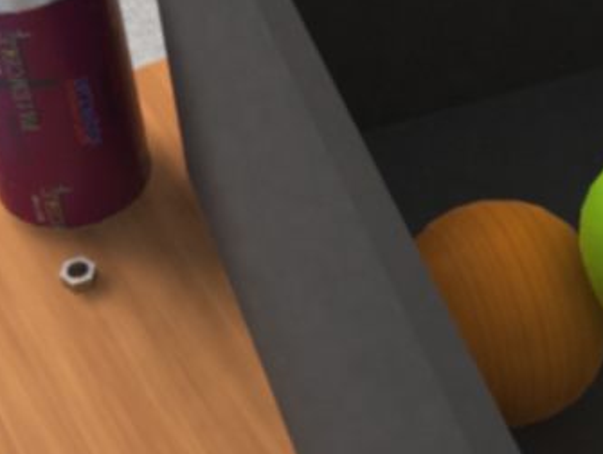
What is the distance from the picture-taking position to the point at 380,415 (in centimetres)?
35.1

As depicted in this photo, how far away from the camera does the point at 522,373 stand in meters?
0.484

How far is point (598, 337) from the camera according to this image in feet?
1.621

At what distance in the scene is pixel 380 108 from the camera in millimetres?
634

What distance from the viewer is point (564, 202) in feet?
1.988

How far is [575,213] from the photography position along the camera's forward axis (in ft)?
1.974

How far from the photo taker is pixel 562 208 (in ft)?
1.982

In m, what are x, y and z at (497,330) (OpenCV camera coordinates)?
(0.063, 0.033, 0.481)

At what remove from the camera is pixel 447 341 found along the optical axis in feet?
0.949

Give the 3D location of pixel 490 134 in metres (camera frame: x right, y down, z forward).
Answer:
(0.080, -0.039, 0.635)

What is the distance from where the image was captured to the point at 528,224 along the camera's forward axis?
49.6 centimetres
